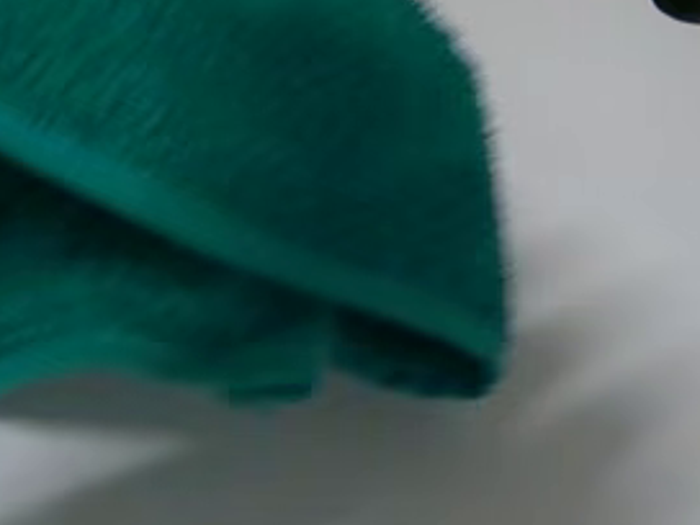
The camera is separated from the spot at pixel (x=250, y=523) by 32.3 cm.
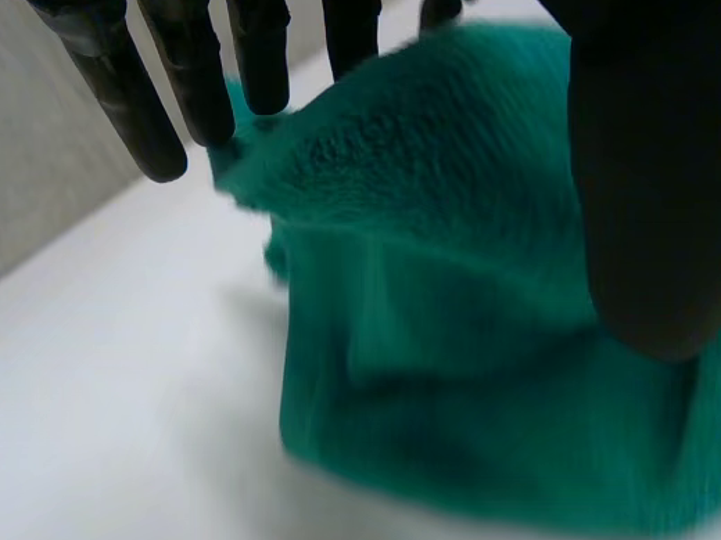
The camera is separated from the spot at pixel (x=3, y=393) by 46.3 cm.
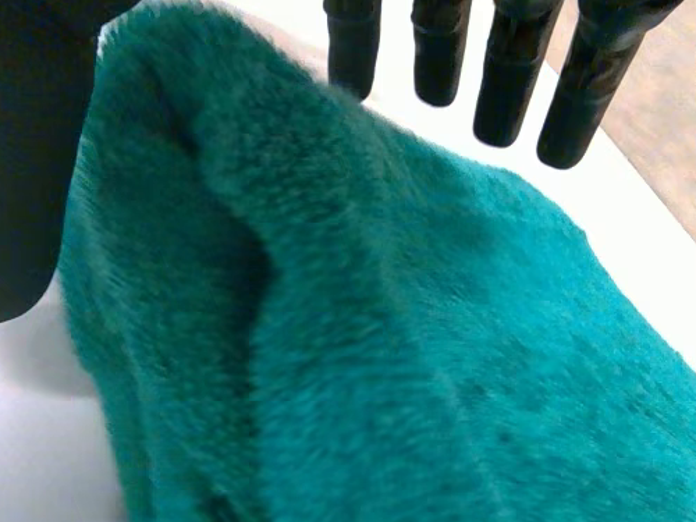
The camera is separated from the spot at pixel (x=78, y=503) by 24.5 cm.
